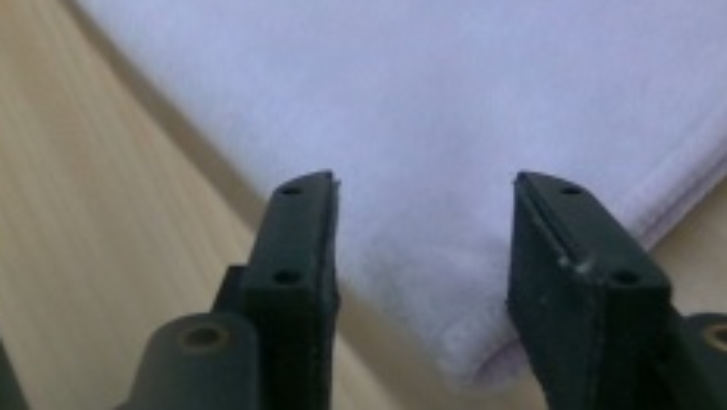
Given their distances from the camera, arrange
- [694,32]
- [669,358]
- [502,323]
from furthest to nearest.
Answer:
[694,32], [502,323], [669,358]

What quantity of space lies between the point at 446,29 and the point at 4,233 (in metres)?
0.140

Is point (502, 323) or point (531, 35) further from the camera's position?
point (531, 35)

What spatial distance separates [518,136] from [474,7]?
0.045 m

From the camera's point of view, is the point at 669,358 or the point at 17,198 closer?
the point at 669,358

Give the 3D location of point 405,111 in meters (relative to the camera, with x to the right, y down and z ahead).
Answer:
(0.011, -0.024, 0.174)

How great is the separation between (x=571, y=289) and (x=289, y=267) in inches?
1.26

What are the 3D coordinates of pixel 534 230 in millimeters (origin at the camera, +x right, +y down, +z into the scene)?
(23, 3, 91)

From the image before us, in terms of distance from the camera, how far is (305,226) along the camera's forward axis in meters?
0.087

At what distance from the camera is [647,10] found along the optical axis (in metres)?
0.172

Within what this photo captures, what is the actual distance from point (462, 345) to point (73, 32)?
186mm

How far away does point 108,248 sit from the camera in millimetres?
187

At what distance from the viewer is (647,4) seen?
173 mm

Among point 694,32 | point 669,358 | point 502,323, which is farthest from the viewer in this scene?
point 694,32

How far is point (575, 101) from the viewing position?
16.4 centimetres

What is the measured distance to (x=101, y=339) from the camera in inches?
6.80

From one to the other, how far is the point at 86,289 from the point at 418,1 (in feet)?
0.395

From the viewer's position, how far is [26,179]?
20.7cm

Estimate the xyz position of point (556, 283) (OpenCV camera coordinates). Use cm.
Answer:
(2.3, 0.9, 8.3)

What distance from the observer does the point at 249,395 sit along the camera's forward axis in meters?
0.061

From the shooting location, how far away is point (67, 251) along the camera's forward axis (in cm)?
18.9

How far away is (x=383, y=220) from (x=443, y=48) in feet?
0.181

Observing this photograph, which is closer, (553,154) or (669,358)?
(669,358)
